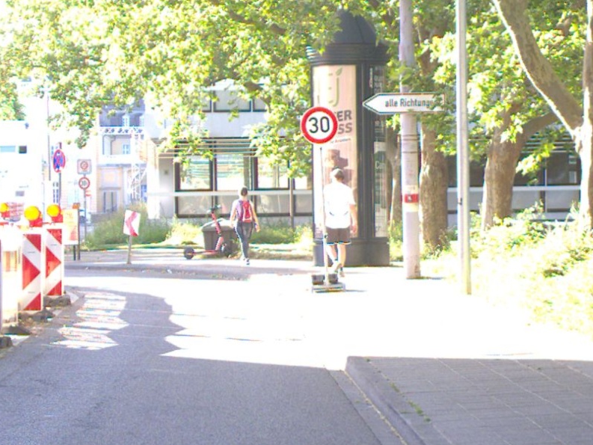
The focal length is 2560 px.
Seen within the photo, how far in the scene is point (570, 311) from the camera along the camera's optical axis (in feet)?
94.4

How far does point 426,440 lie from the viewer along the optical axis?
16762 mm

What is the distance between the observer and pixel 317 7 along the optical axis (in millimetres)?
44430

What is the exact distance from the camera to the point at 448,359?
23904mm

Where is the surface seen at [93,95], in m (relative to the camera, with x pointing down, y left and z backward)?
(-3.48, 5.62, -70.79)

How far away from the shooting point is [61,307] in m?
33.5

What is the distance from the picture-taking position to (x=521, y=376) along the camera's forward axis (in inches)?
826

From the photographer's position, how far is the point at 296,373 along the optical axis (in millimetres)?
24198

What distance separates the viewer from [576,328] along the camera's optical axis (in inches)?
1085

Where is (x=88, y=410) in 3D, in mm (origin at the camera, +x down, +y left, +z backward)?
(1427, 1583, -19474)

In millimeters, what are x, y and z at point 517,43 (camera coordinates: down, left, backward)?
(-2740, -3418, -39669)

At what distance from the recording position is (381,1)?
53.0m
